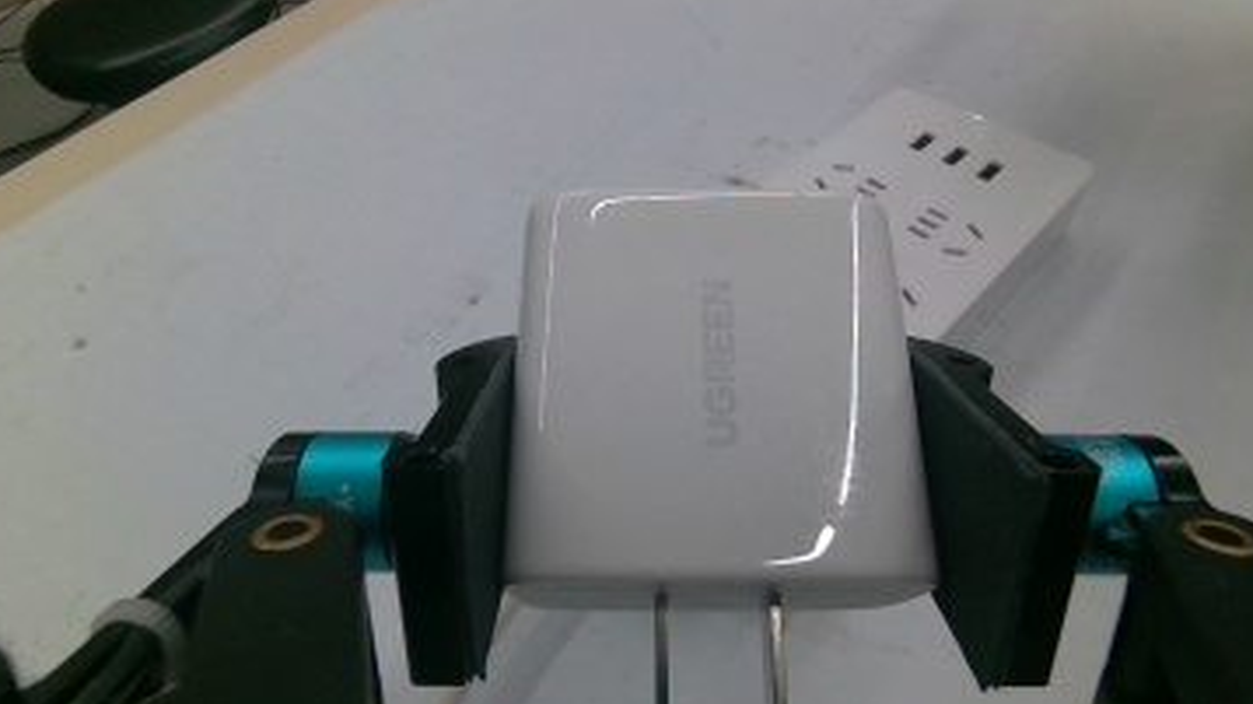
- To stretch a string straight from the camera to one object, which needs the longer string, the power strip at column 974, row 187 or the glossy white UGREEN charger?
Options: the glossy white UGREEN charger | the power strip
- the power strip
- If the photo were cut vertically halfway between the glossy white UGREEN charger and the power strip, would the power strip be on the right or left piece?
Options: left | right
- right
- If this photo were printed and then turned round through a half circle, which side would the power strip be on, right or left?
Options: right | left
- left
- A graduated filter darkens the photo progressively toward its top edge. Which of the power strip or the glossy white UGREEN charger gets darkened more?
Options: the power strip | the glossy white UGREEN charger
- the power strip
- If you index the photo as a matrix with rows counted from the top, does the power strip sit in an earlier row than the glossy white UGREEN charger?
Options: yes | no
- yes
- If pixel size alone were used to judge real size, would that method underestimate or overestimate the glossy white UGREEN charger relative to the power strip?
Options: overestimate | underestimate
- overestimate
